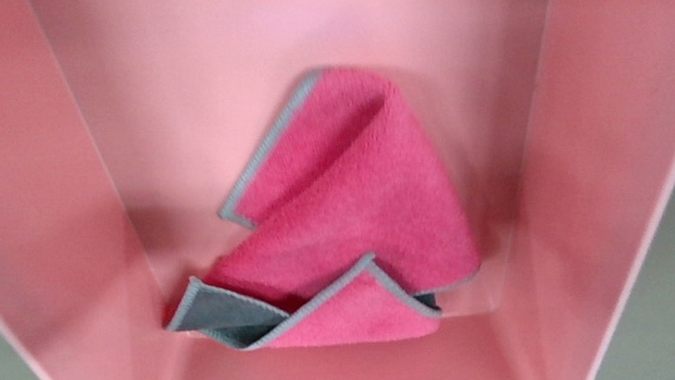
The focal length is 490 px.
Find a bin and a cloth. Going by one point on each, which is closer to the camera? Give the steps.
Bin: at (619, 194), depth ≈ 18.0 cm
Cloth: at (348, 232), depth ≈ 26.5 cm
Depths: 18.0 < 26.5
Closer to the camera: bin
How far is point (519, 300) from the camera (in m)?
0.295
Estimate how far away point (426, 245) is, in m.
0.270
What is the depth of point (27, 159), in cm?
19.4
